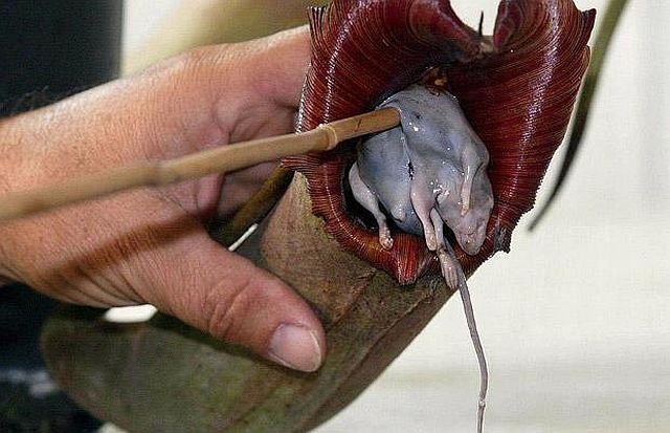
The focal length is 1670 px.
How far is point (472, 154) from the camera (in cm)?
55.7
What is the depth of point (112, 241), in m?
0.675
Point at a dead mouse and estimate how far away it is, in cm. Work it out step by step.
Pixel: (426, 175)
Endpoints: (401, 91), (455, 286)
Size in the image = √((455 - 401)² + (286 - 91)²) = 202 px
Actual size ≈ 6.8 cm
Distance = focal length × actual size / size in the image = 1670 × 6.8 / 202 = 56.2 cm
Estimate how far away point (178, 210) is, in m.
0.676
